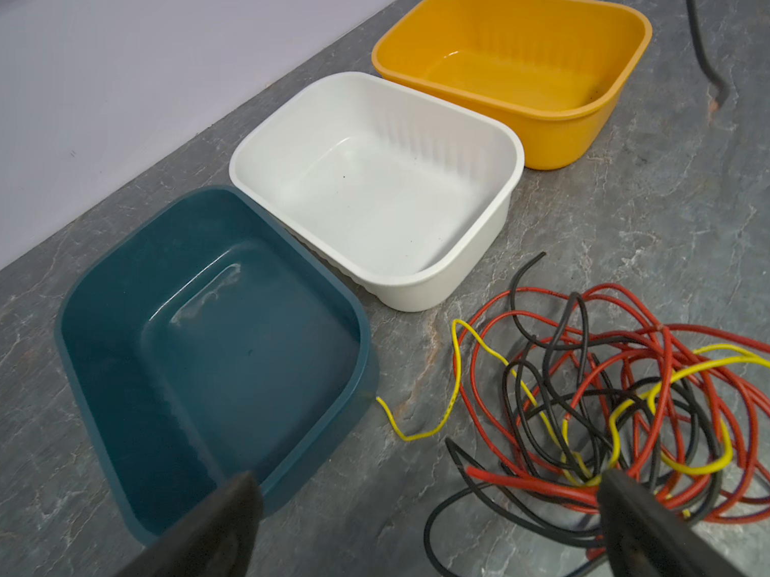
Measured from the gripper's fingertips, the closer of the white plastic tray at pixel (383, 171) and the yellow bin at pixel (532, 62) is the white plastic tray.
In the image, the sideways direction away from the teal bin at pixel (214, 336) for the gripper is right.
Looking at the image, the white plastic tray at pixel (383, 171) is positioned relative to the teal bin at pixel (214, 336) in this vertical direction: up.
